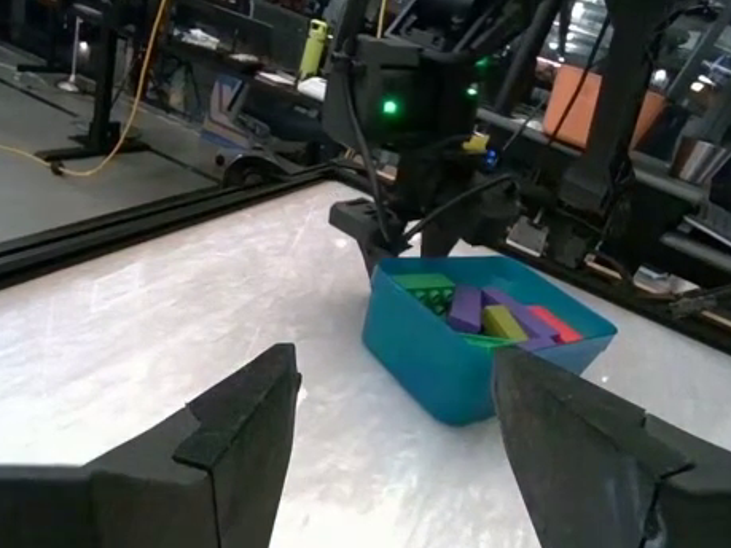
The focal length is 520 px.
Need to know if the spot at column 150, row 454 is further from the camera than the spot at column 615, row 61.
No
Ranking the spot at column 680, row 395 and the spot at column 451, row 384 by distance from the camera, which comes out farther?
The spot at column 680, row 395
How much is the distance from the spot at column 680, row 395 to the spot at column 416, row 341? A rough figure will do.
34 cm
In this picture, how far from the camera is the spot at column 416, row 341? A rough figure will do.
36 cm
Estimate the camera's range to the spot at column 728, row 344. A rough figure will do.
72 cm
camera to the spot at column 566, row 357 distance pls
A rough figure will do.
40 cm
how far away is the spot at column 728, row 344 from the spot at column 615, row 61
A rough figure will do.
42 cm
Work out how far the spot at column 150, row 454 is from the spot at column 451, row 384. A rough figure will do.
30 cm
